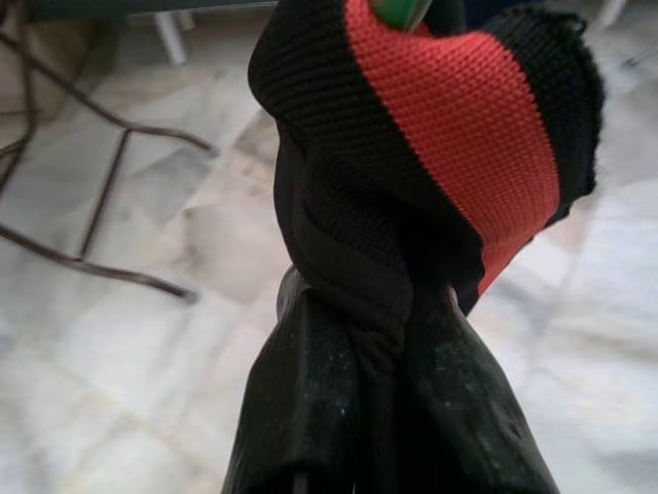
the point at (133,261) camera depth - 0.899 m
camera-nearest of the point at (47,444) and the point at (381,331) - the point at (381,331)
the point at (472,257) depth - 0.071 m
